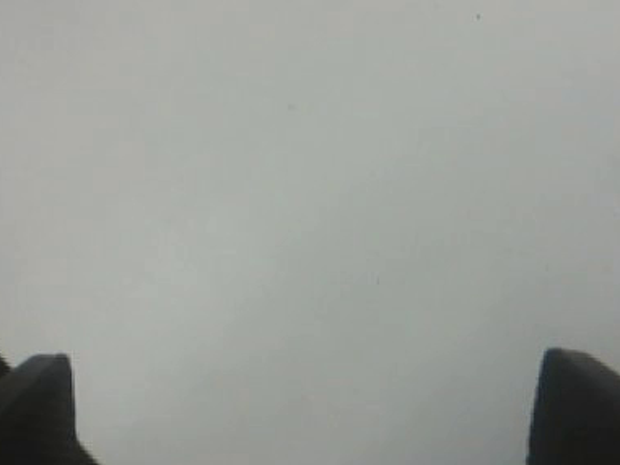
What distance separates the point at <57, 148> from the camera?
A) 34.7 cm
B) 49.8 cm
A
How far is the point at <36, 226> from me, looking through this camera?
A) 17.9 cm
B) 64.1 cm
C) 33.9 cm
C
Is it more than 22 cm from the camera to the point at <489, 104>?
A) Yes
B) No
A
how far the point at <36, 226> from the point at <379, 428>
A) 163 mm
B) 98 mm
A
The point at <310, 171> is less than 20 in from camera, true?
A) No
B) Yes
B
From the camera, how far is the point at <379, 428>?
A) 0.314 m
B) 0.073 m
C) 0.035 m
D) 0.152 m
A
